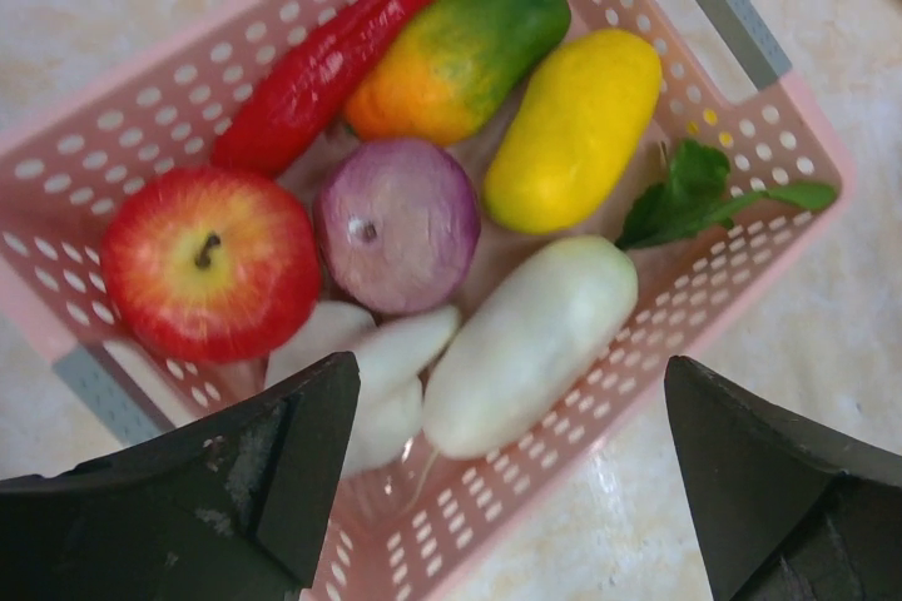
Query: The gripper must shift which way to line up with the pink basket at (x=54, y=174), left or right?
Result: left
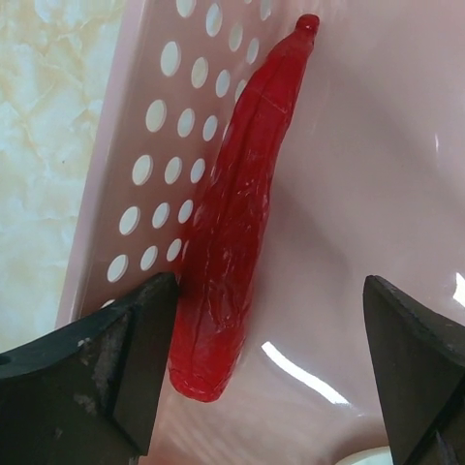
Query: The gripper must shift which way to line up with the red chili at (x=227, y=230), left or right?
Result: left
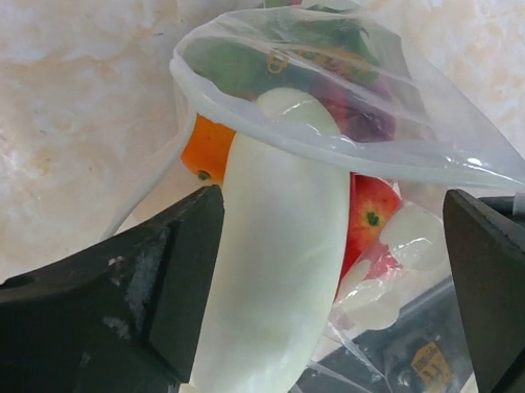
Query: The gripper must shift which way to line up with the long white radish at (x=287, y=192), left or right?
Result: left
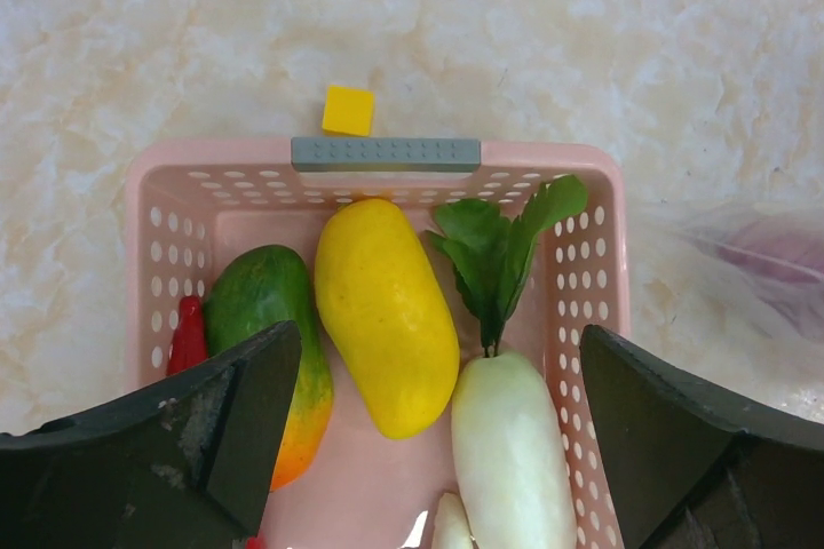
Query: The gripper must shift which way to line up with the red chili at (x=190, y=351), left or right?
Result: left
